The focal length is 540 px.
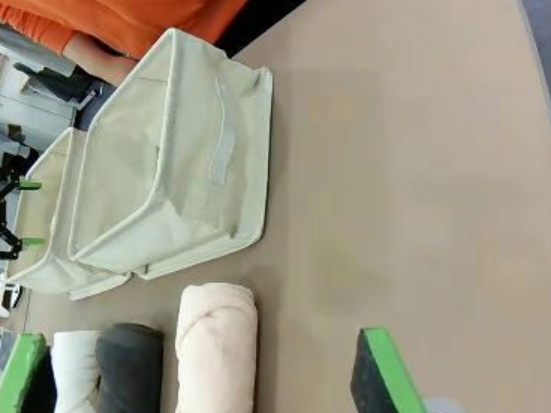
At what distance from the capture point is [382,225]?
443 mm

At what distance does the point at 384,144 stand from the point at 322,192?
0.078m

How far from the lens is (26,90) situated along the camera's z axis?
3968 mm

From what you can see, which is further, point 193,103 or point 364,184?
point 193,103

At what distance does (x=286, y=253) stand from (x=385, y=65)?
0.663 feet

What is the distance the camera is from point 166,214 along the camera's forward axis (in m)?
0.512

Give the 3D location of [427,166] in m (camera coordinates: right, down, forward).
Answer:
(0.121, -0.031, 0.420)

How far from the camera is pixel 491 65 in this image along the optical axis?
0.391 meters

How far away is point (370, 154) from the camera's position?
0.473 m

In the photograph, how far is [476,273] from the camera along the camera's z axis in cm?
36.2

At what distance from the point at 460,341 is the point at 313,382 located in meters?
0.147

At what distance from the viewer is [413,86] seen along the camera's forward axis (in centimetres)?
45.2

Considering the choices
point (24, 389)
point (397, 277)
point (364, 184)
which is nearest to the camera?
point (24, 389)

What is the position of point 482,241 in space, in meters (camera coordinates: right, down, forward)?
(0.147, 0.025, 0.365)

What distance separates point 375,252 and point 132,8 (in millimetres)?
584

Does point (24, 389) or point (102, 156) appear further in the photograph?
point (102, 156)

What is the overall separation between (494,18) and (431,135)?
110 millimetres

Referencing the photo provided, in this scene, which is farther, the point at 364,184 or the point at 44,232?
the point at 44,232

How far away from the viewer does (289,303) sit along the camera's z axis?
0.503 metres

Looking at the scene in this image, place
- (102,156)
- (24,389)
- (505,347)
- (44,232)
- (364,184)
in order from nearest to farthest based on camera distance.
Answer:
(24,389), (505,347), (364,184), (102,156), (44,232)

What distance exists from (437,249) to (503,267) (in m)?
0.058

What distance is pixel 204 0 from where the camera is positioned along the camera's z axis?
84.3cm

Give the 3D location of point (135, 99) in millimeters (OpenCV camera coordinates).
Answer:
(-186, -144, 703)
